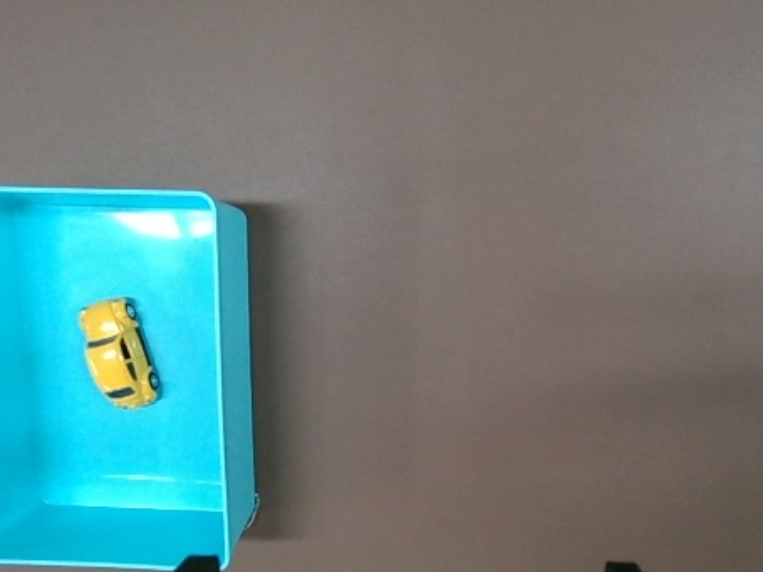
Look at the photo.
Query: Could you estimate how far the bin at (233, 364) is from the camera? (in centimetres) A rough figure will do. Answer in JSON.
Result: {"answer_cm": 57}
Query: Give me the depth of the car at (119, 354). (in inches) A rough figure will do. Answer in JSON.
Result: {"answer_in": 23}
